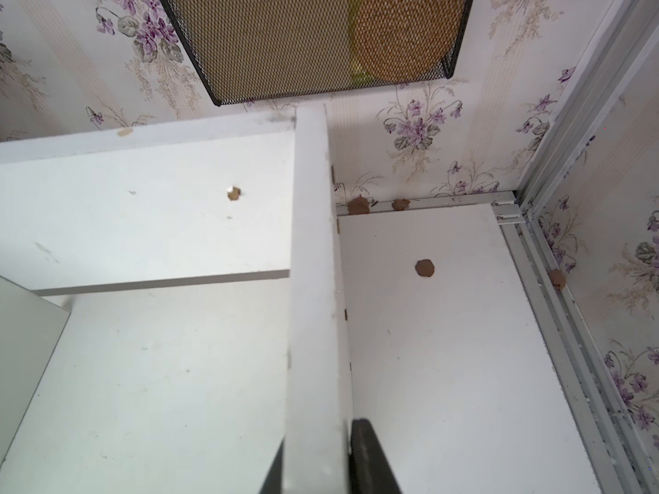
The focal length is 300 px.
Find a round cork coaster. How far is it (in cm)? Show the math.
Location: (406, 28)
Opposite edges: (354, 39), (454, 39)
Size in the image = 454 - 354 = 100 px
True size ~ 9.7 cm
Depth = focal length * true size / size in the image = 300 * 9.7 / 100 = 29.1 cm
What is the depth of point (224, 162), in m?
0.115
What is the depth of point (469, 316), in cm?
43.5
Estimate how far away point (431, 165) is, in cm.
52.4
